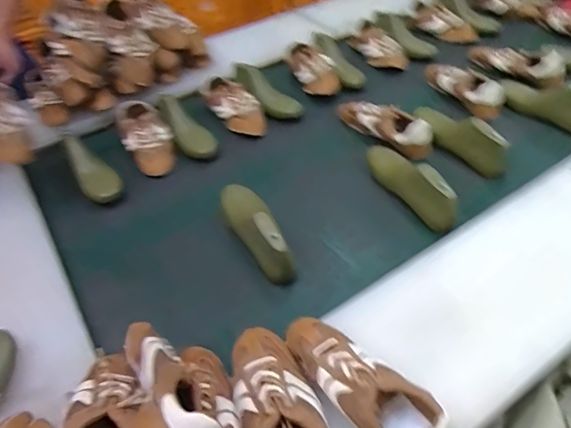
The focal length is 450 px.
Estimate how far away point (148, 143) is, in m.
1.061
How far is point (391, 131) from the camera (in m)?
1.073
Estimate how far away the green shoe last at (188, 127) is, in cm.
113.7
